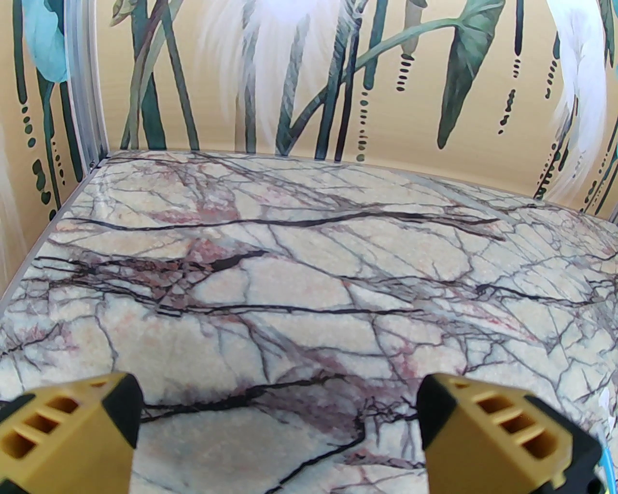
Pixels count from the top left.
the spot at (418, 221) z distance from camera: 333 millimeters.
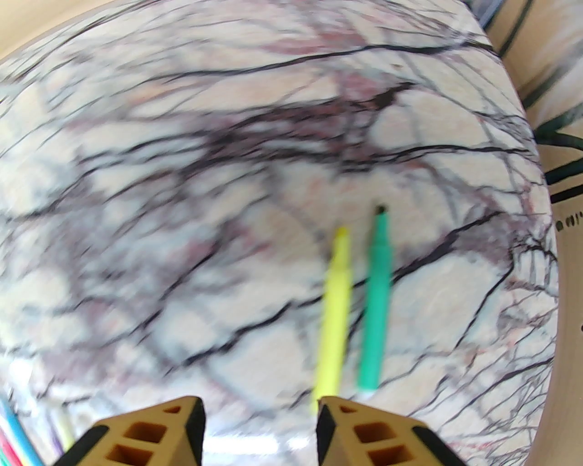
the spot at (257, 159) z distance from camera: 197 millimeters.
